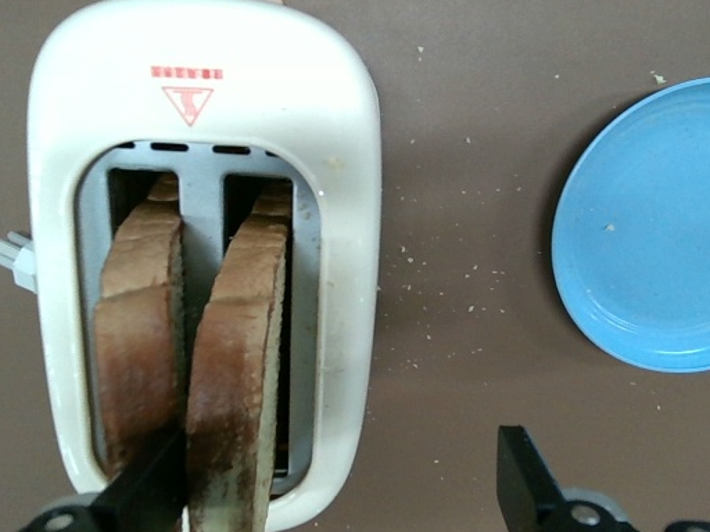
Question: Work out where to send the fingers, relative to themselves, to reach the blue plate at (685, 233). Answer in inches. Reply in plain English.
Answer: 8.7 inches to the right, 1.8 inches up and 8.1 inches forward, relative to the hand.

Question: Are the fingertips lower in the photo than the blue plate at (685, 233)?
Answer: Yes.

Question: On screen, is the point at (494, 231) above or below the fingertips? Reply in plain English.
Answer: The point at (494, 231) appears above the fingertips in the picture.

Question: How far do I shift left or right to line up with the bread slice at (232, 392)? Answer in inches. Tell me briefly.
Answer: Close to 1.1 inches to the left.

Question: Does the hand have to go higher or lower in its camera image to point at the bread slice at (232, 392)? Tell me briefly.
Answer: Up, in its own frame.

